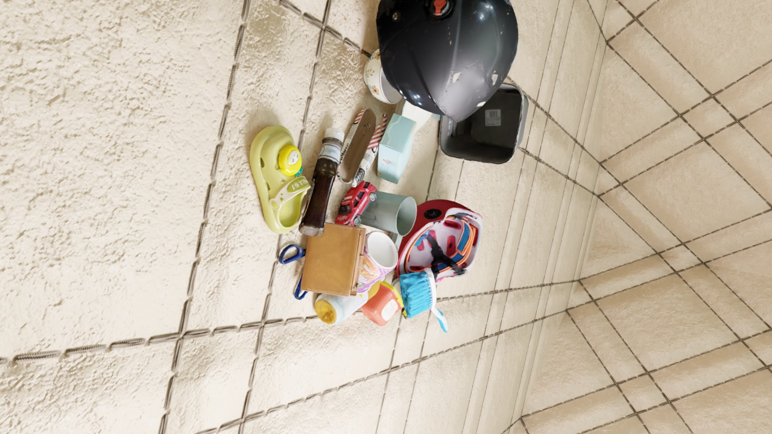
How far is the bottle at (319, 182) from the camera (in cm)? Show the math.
Opposite edges: (338, 129), (309, 236)
Physical size ~ 19.8 cm
Apparent size = sqrt((338 - 309)**2 + (236 - 129)**2) = 111 px
Focal length ~ 550 px
Distance = focal length * physical size / apparent size = 550 * 19.8 / 111 = 98.1 cm
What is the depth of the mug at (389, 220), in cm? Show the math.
Opposite edges: (371, 202), (412, 228)
Physical size ~ 10.2 cm
Apparent size = sqrt((412 - 371)**2 + (228 - 202)**2) = 49 px
Distance = focal length * physical size / apparent size = 550 * 10.2 / 49 = 114.5 cm
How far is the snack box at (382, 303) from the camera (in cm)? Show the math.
Opposite edges: (396, 289), (372, 321)
Physical size ~ 9.1 cm
Apparent size = sqrt((396 - 372)**2 + (321 - 289)**2) = 40 px
Distance = focal length * physical size / apparent size = 550 * 9.1 / 40 = 125.1 cm
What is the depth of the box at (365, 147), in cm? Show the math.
Opposite edges: (370, 109), (345, 184)
Physical size ~ 15.4 cm
Apparent size = sqrt((370 - 345)**2 + (184 - 109)**2) = 79 px
Distance = focal length * physical size / apparent size = 550 * 15.4 / 79 = 107.2 cm
